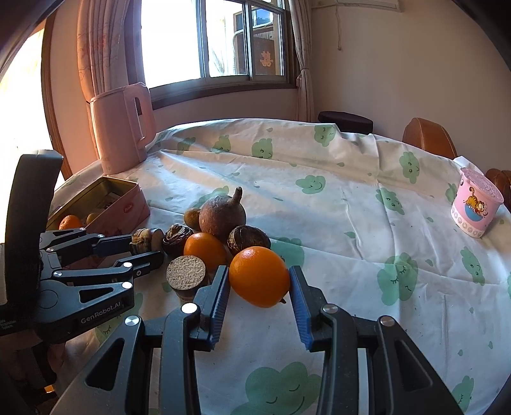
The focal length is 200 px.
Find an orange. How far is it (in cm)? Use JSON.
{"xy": [258, 273], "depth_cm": 10.2}
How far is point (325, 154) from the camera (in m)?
0.319
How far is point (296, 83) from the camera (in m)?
1.825
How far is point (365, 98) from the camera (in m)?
1.675
